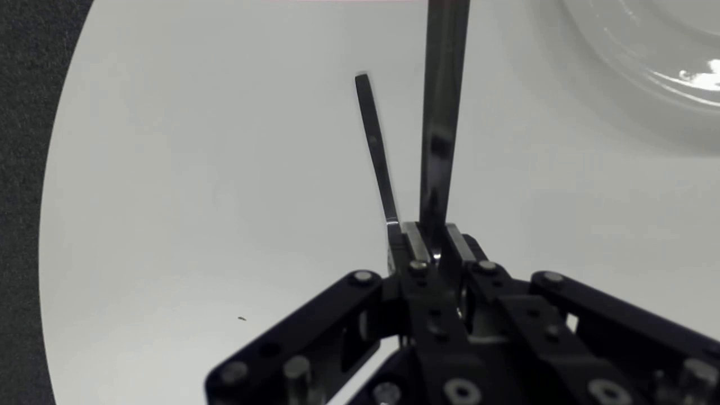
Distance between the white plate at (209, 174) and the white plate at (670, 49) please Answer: 34 cm
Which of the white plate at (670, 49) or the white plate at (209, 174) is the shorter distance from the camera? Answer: the white plate at (670, 49)
